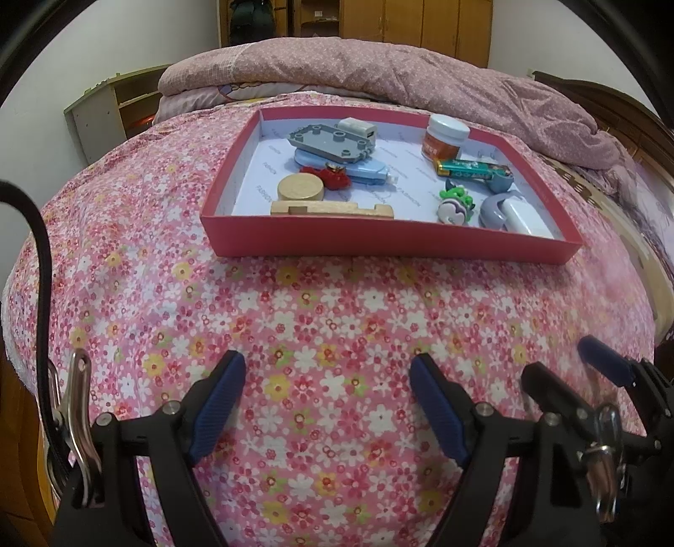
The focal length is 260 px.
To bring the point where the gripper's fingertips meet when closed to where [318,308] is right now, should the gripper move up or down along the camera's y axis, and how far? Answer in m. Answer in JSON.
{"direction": "up", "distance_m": 0.024}

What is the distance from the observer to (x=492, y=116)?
18.19 inches

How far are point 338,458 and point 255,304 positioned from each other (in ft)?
0.281

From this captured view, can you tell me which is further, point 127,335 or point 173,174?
point 173,174

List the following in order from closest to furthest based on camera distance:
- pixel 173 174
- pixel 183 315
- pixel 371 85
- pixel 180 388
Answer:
pixel 180 388 → pixel 183 315 → pixel 173 174 → pixel 371 85

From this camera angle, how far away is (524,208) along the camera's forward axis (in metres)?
0.157

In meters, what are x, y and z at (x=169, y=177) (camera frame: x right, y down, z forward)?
(-0.148, -0.104, 0.196)

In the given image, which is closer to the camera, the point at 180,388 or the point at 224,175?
the point at 180,388

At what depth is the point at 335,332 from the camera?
12.4 cm

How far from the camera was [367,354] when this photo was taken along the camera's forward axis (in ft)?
0.387

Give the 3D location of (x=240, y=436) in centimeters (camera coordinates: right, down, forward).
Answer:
(-3.8, 6.6, 9.6)

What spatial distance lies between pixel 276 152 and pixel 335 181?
8.1 cm

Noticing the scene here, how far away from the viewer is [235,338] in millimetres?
121

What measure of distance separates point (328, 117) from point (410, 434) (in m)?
0.270

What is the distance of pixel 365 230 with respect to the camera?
0.125 meters

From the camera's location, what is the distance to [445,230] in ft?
0.405

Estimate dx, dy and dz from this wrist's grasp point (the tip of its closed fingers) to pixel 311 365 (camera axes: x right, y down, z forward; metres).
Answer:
(-0.007, 0.001, -0.015)

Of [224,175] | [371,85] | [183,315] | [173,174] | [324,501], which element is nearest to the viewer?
[324,501]

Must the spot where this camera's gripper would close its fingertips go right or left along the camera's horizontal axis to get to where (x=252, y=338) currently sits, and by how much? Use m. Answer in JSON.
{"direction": "left", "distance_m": 0.036}

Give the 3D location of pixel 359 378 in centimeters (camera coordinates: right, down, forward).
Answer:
(1.5, 4.1, 11.2)

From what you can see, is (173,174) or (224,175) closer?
(224,175)

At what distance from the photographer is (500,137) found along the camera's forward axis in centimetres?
21.4

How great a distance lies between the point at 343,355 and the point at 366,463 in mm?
52

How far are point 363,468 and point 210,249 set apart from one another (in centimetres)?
14.8

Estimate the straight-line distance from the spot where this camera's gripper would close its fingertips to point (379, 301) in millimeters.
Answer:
39

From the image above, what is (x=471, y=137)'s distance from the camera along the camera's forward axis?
8.89 inches
